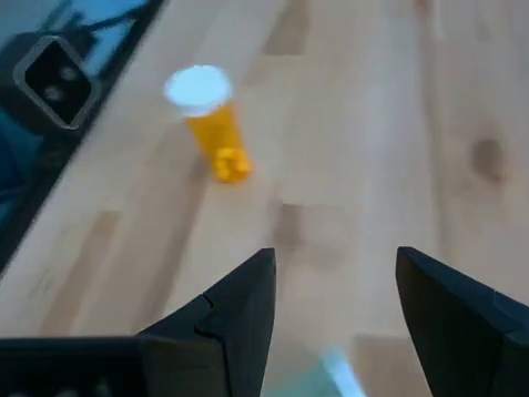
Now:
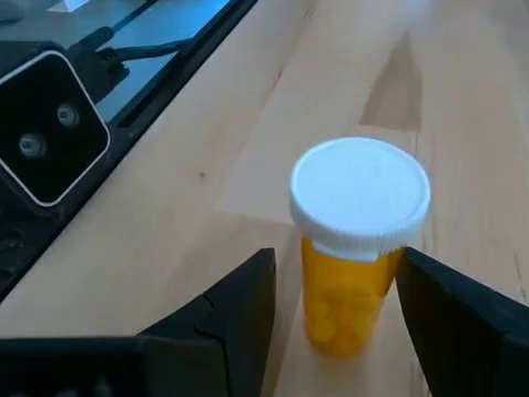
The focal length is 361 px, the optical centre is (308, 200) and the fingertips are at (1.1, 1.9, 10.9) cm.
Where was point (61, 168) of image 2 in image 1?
[69, 106]
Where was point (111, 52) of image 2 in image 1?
[87, 27]
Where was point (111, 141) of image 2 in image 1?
[94, 88]
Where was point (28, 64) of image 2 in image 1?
[42, 46]
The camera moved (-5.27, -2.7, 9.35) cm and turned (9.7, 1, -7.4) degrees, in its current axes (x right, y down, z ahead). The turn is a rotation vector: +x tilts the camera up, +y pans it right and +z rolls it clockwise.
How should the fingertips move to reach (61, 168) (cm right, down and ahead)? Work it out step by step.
Match in image 1: (69, 106)
Lens distortion: small, but there's too little parallax to triangulate reliably
Depth by eye ≈ 12.9 cm
Right of the camera = (x − centre x) × depth ÷ focal length = (61 − 308) × 12.9 ÷ 361 = -8.8 cm
Down from the camera = (y − centre y) × depth ÷ focal length = (168 − 200) × 12.9 ÷ 361 = -1.1 cm
From the fingertips = (right, down, depth) − fingertips = (-8.8, -1.1, 12.9) − (1.1, 1.9, 10.9) = (-9.9, -3.0, 2.0) cm
Between the fingers? no
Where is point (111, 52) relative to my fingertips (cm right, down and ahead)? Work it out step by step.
Match in image 1: (87, 27)
Lens distortion: small, but there's too little parallax to triangulate reliably
Depth by eye ≈ 16.4 cm
Right of the camera ≈ -9.1 cm
Down from the camera ≈ -6.8 cm
From the fingertips = (right, down, depth) − fingertips = (-9.1, -6.8, 16.4) − (1.1, 1.9, 10.9) = (-10.2, -8.7, 5.5) cm
Between the fingers? no
